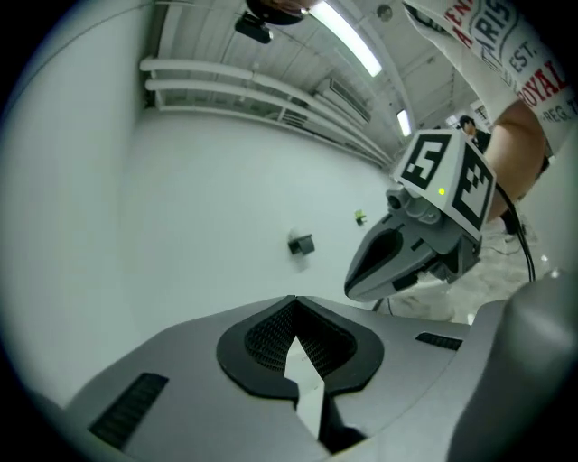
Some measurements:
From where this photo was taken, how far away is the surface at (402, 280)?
9.9 centimetres.

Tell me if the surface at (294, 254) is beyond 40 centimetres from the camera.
Yes.

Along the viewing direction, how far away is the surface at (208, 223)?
75.6 centimetres.

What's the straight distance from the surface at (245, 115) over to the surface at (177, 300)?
169.9 centimetres.

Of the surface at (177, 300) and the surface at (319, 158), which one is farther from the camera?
The surface at (319, 158).

